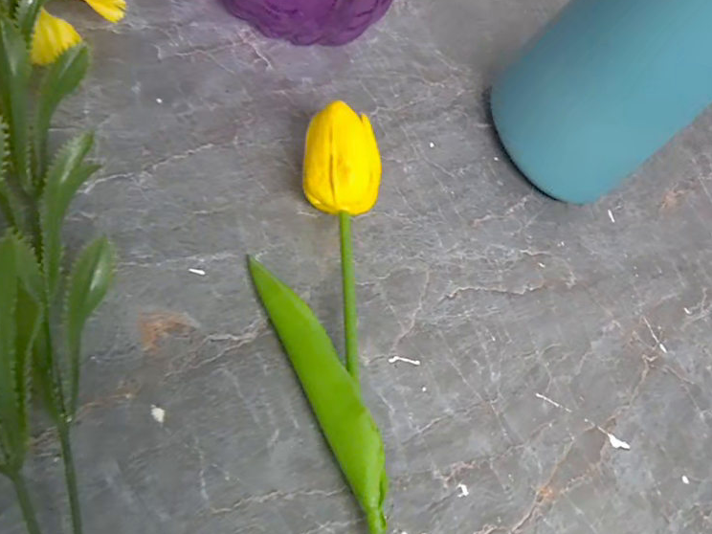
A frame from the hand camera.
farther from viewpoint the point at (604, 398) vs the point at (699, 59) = The point at (604, 398)
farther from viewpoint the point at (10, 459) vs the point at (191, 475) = The point at (191, 475)
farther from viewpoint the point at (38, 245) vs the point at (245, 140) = The point at (245, 140)
